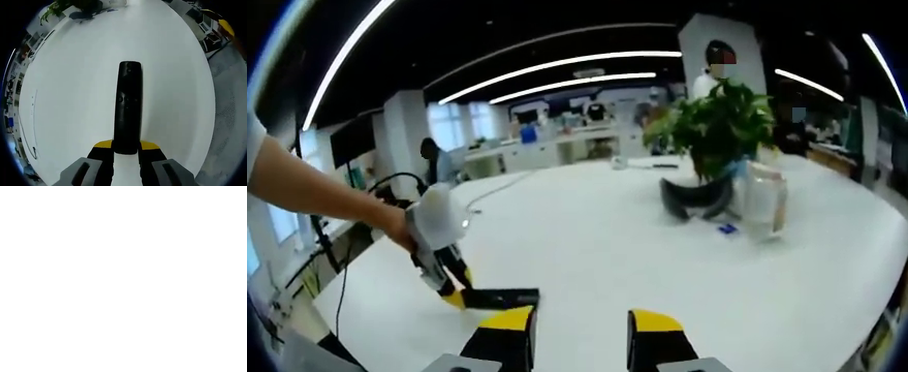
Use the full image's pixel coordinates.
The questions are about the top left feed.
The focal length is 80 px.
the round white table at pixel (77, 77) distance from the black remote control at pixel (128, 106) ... 5 inches
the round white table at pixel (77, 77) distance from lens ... 6 inches
